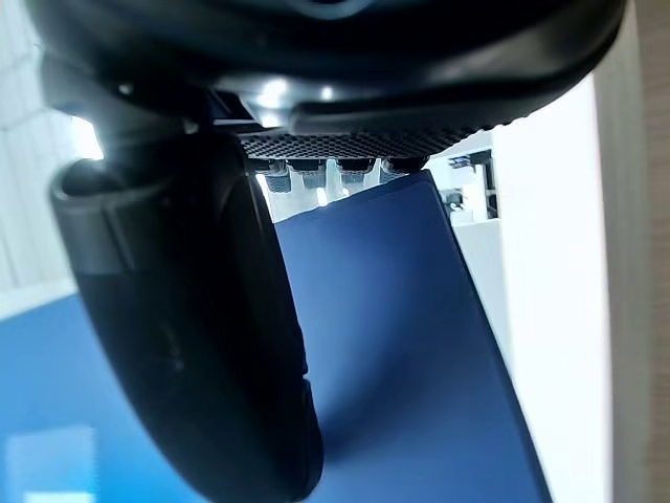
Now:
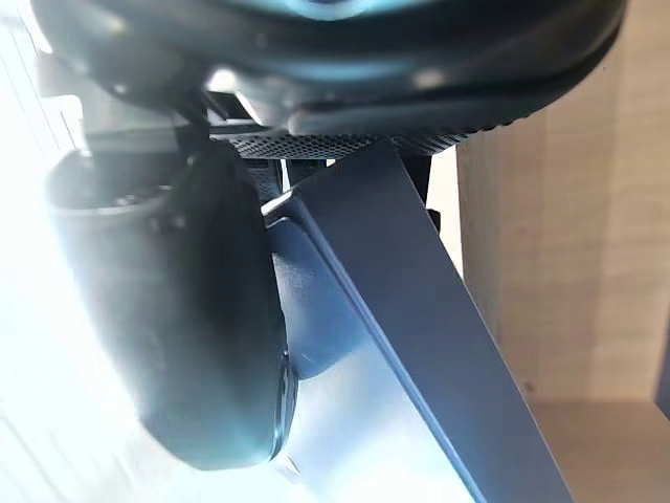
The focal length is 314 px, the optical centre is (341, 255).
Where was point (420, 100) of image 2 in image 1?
on the gripper
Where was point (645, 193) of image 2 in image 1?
out of view
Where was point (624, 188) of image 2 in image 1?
out of view
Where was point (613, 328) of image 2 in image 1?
out of view
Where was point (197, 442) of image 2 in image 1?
moved
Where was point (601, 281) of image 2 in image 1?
out of view
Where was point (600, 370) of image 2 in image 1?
out of view
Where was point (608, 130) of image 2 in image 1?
out of view
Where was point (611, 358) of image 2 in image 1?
out of view
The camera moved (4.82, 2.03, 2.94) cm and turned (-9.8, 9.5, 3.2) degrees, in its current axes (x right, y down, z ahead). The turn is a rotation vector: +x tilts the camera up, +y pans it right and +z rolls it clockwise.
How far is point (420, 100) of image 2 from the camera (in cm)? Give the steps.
Same point in image 1: it moves with the camera, so can't triangulate
Depth by eye: about 4.9 cm
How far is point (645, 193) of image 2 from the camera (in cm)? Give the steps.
Same point in image 1: out of view, so can't triangulate
Depth by eye: about 39.6 cm
